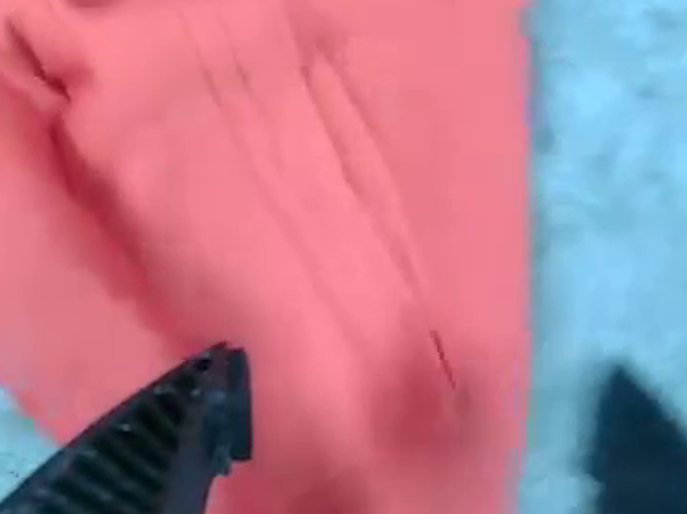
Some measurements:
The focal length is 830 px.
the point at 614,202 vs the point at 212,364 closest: The point at 212,364.
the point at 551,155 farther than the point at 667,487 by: 7.5 cm.
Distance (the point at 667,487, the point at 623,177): 9.1 cm.
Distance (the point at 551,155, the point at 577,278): 3.0 cm.
